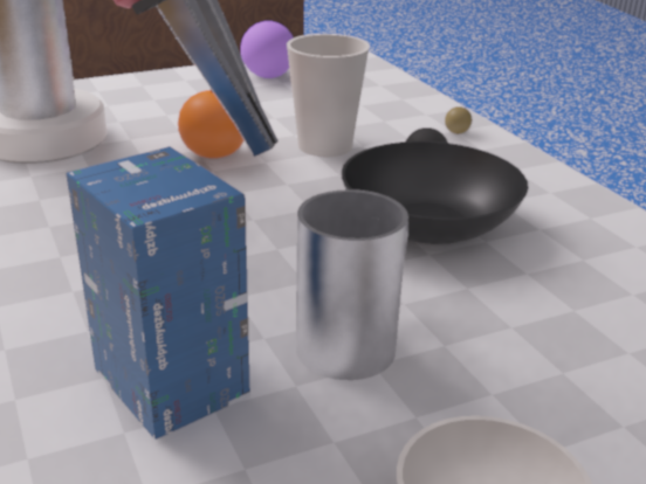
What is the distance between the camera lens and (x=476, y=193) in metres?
0.702

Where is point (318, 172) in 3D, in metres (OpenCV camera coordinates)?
(-0.004, -0.065, 0.766)

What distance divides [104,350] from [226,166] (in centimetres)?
33.2

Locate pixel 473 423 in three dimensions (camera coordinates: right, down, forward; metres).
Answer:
(0.081, 0.098, 0.440)

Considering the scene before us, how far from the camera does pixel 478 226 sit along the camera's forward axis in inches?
23.95

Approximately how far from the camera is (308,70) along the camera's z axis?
0.750m

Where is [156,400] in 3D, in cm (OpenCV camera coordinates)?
(-9.0, 8.6, 43.6)

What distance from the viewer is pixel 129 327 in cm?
42.6

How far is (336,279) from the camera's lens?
0.465 metres

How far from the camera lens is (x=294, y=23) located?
131.0 centimetres

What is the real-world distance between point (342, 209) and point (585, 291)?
0.206 metres

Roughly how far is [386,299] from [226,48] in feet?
0.591

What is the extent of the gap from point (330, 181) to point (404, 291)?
7.51 inches

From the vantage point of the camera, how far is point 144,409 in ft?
1.463

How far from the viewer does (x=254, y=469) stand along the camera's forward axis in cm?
43.2

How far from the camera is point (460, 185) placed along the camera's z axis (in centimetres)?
71.4
